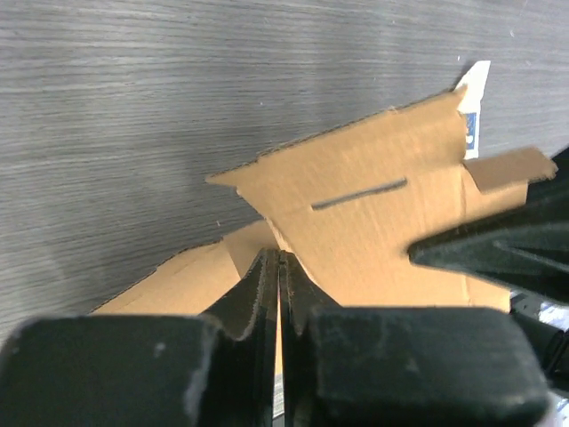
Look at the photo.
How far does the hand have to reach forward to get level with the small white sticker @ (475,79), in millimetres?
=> 242
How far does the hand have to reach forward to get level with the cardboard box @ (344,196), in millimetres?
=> 12
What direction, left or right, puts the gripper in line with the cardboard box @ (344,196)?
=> right
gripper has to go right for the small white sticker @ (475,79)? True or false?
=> true
